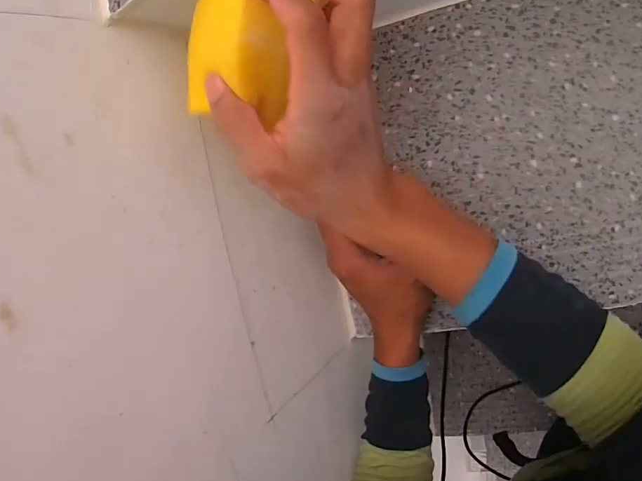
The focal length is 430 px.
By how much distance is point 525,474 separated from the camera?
388mm

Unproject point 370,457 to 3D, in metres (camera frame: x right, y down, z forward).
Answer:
(0.046, 0.200, 0.361)

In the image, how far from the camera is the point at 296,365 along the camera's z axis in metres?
0.332

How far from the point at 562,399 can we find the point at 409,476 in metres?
0.177

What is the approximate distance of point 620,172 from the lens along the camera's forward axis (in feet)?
0.893

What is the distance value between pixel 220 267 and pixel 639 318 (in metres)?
0.539

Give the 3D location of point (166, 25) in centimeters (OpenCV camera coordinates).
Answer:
(-9.8, -13.6, 23.7)

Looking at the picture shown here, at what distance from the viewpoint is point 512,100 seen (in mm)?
300

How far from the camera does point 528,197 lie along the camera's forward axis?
12.36 inches

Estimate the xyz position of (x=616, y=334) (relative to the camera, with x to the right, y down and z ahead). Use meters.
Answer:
(0.182, 0.059, 0.216)

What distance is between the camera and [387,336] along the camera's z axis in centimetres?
34.4

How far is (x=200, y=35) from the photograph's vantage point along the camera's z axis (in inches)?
7.99

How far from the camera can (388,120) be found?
1.158 feet

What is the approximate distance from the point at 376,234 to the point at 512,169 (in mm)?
153

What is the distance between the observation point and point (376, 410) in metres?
0.376
